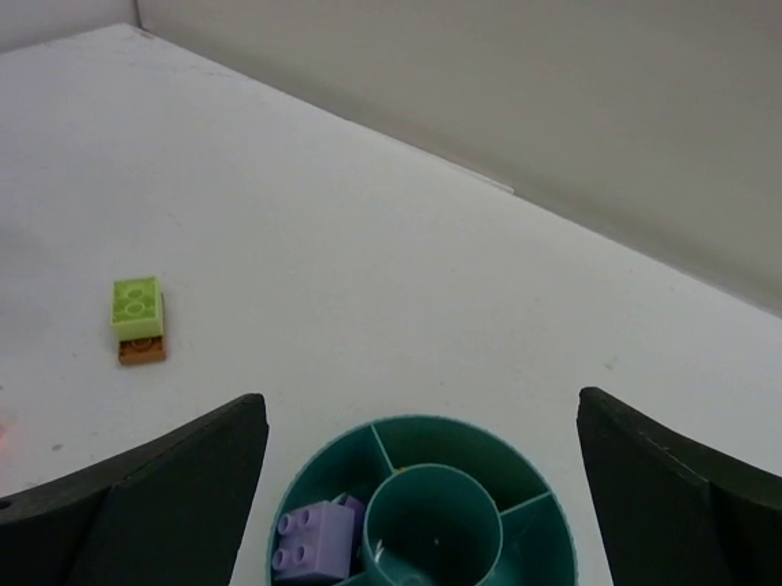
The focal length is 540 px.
- the purple brick at x=315, y=548 est. width: 3.5 cm.
- the teal bowl at x=463, y=560 distance from lens: 29.1 cm.
